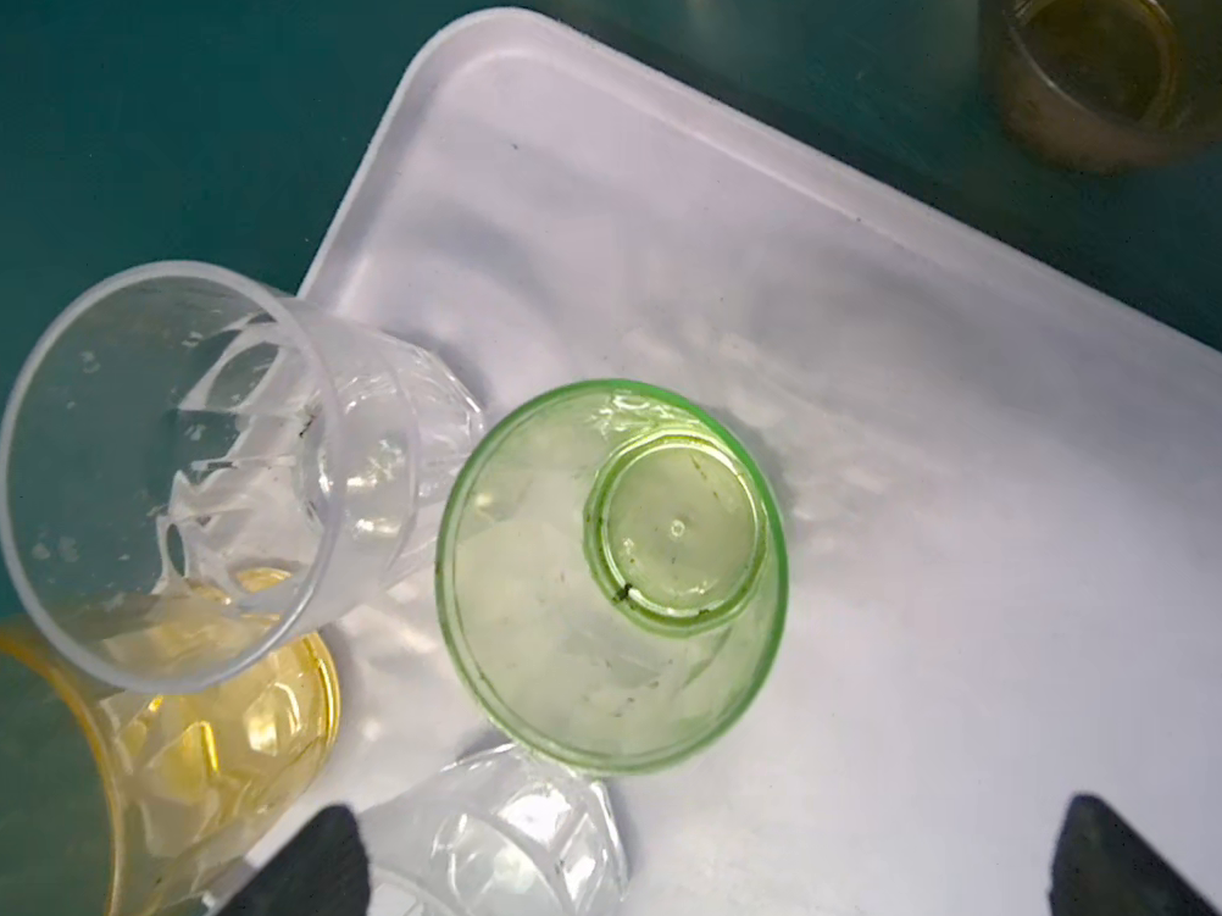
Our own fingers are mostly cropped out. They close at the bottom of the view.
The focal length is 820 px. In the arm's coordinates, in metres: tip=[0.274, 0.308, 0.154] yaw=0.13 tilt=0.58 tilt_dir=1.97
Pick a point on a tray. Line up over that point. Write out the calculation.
Tray: pixel (1166, 590)
Going straight down, the gripper lands at: (748, 712)
Error right in the picture ~ 0.104 m
Error up in the picture ~ 0.015 m
Picture right, in the arm's axes = (cos(yaw), sin(yaw)) = (cos(0.13), sin(0.13)) = (0.992, 0.130)
Picture up, in the arm's axes = (-sin(yaw), cos(yaw)) = (-0.130, 0.992)
Move = error right * picture right + error up * picture up = 0.104 * (0.992, 0.130) + 0.015 * (-0.130, 0.992) = (0.101, 0.028) m
Goal = tip + move = (0.274, 0.308) + (0.101, 0.028) = (0.375, 0.336) m
Length of the move = sqrt(0.101**2 + 0.028**2) = 0.105 m
Lined up to begin with (within 0.02 m)? 0.105 >= 0.02, so no
